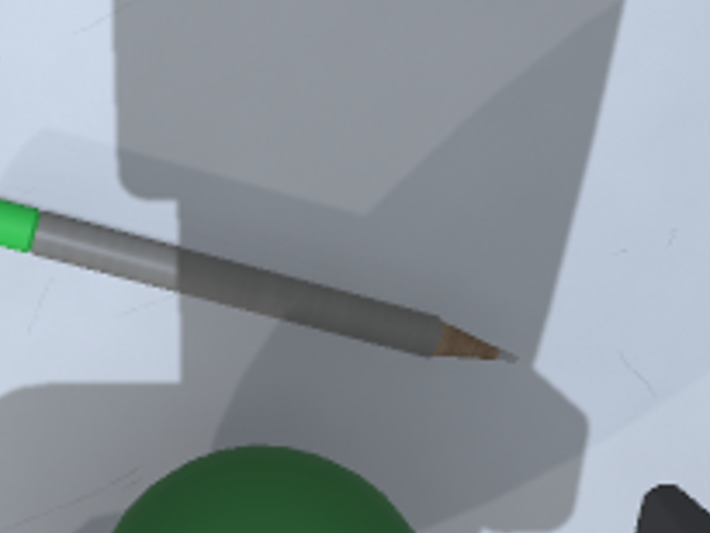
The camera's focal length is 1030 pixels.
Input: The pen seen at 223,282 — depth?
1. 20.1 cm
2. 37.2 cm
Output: 1
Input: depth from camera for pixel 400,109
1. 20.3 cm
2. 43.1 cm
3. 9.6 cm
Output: 1
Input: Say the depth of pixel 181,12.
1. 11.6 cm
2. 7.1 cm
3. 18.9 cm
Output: 3
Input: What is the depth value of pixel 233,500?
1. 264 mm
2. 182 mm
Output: 2
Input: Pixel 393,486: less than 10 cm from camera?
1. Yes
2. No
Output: 2
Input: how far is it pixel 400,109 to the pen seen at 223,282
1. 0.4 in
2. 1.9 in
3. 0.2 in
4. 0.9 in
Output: 2
